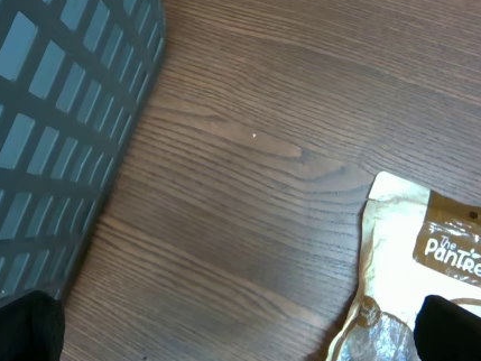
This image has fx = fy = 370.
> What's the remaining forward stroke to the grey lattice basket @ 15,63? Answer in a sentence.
The approach depth from the fingertips to the grey lattice basket @ 15,63 is about 8.6 centimetres.
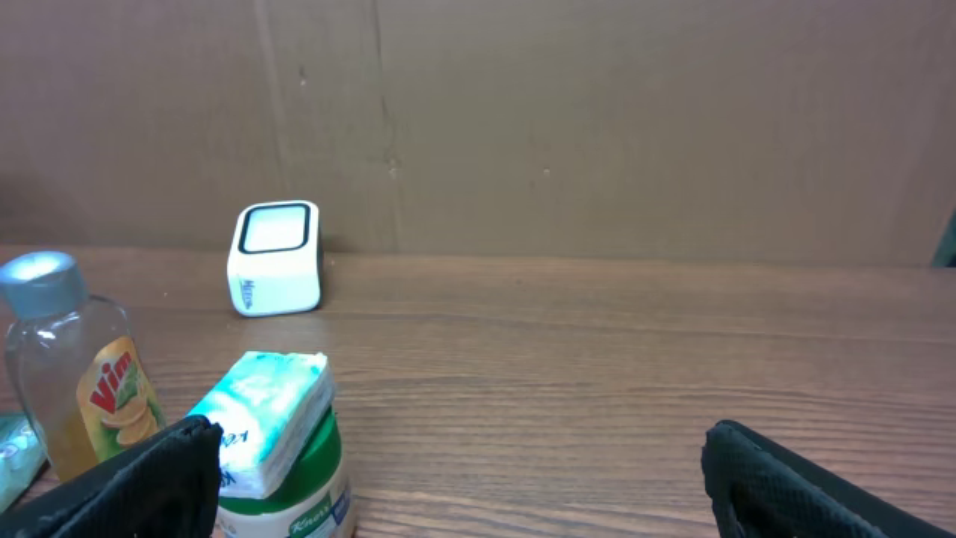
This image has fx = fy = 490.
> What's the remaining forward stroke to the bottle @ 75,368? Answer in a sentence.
The approach depth from the fingertips to the bottle @ 75,368 is about 13.3 centimetres.
